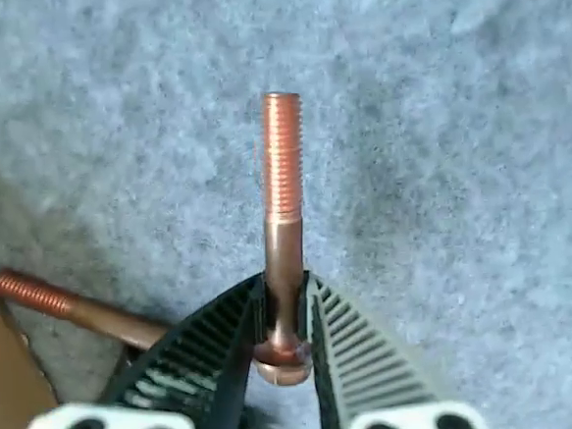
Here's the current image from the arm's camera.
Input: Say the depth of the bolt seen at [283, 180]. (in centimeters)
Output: 10.9 centimetres
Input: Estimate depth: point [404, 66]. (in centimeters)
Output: 11.7 centimetres
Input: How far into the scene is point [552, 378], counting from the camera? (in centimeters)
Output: 15.7 centimetres
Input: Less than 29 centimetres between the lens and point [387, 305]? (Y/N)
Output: Y
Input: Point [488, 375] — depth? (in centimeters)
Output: 15.8 centimetres
